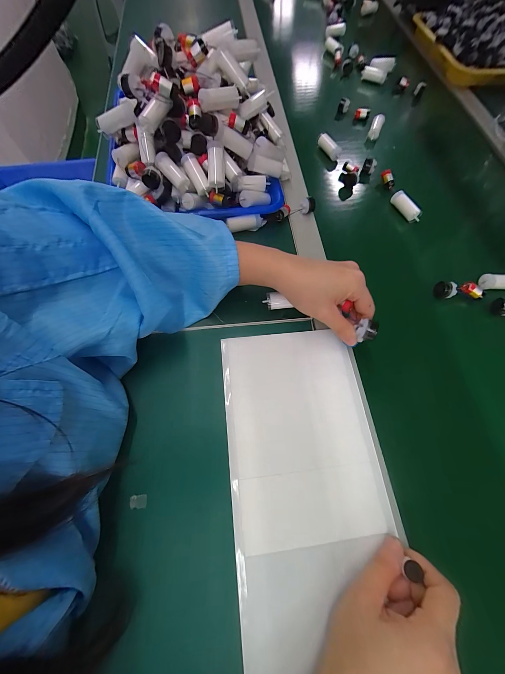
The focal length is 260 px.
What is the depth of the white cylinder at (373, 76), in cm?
59.4
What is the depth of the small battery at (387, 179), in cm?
43.8
